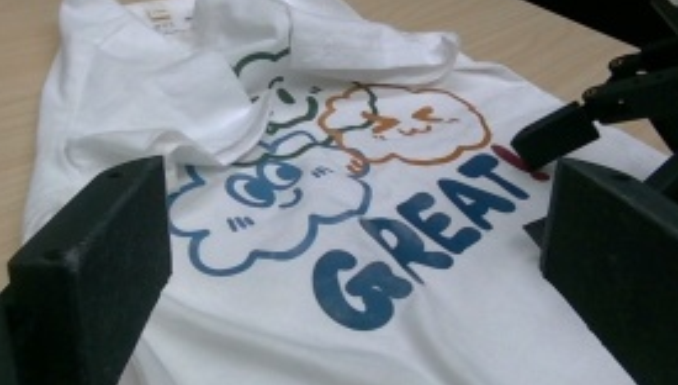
The real-world distance between the point at (294, 344) and the point at (299, 90) is approximately 7.0 inches.
The distance separating the point at (267, 354) and the point at (585, 45) is roughly 16.0 inches.
The point at (20, 265) sits 2.5 inches from the camera.
